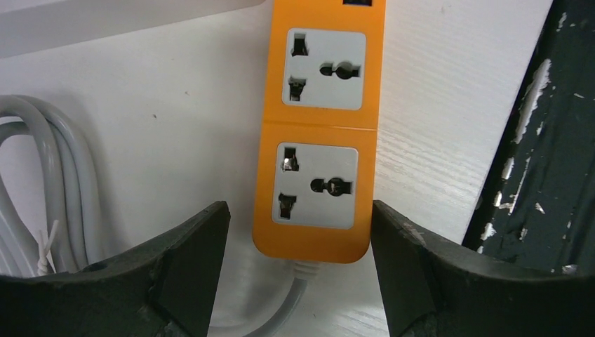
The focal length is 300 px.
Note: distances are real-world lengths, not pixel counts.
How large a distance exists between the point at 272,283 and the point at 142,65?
0.133m

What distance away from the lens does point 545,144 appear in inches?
6.08

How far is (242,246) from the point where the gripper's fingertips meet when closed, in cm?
3.6

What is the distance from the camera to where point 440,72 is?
0.520 ft

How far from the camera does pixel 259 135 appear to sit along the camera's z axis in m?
0.158

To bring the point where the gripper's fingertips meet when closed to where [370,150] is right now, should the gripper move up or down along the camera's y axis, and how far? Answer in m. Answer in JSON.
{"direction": "up", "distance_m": 0.026}

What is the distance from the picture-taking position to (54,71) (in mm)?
161

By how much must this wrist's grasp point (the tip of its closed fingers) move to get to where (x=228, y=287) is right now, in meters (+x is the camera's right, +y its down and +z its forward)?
(-0.036, 0.041, 0.004)

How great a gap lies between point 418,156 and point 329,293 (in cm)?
8.3

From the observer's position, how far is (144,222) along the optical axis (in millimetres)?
156

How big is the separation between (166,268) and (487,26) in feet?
0.613

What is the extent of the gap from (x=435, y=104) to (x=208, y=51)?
12.3 centimetres

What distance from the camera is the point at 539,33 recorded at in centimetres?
15.9

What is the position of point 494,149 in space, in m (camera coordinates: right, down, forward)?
(0.100, -0.011, 0.156)

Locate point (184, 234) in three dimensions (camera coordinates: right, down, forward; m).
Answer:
(-0.039, 0.021, 0.100)

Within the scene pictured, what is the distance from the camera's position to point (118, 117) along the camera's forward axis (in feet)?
0.522

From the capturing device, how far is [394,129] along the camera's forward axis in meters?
0.157

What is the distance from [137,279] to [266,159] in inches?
2.75

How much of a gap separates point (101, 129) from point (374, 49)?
0.469 ft

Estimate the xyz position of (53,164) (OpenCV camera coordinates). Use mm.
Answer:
(-108, -2, 130)

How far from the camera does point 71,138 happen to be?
0.141 meters

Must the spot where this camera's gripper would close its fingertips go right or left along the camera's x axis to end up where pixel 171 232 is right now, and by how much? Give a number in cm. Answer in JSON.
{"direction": "left", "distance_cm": 4.3}
